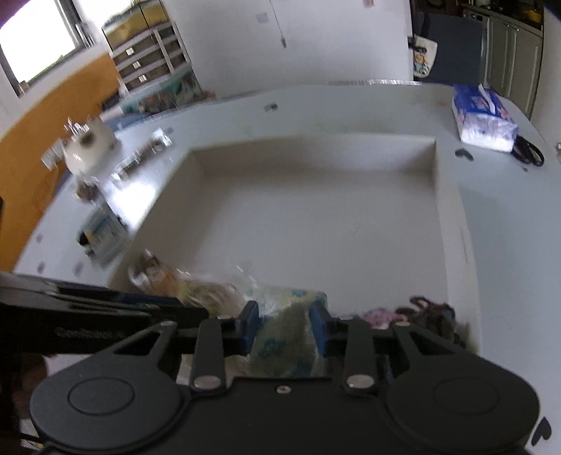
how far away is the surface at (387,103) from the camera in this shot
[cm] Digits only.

38.7

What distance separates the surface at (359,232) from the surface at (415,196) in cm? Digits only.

8.0

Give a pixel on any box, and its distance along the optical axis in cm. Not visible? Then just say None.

(316,210), 27.8 cm

